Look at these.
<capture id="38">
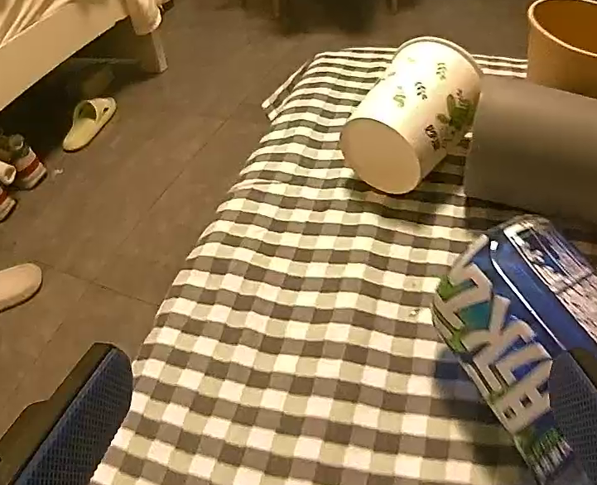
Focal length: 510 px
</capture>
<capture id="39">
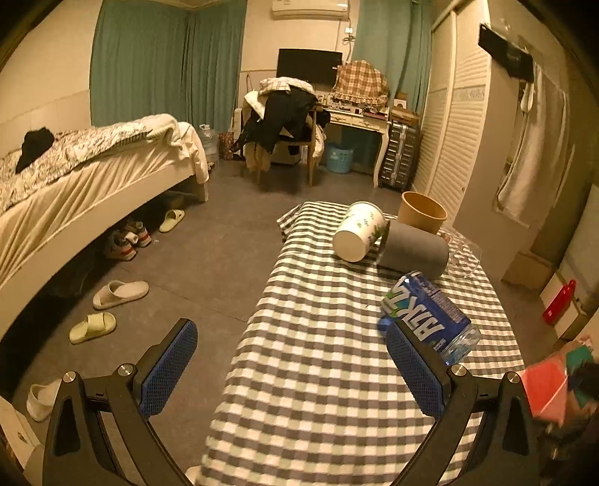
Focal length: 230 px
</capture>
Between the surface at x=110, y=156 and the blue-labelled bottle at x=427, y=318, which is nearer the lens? the blue-labelled bottle at x=427, y=318
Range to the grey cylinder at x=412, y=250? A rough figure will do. 29 centimeters
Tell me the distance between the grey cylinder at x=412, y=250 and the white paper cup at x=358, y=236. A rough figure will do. 8 centimeters
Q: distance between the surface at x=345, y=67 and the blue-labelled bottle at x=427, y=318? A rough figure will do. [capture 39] 270 centimeters
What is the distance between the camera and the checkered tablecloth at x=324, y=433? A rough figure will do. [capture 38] 20 centimeters
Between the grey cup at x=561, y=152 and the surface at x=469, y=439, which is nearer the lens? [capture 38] the surface at x=469, y=439
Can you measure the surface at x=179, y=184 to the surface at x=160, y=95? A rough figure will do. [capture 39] 197 centimeters
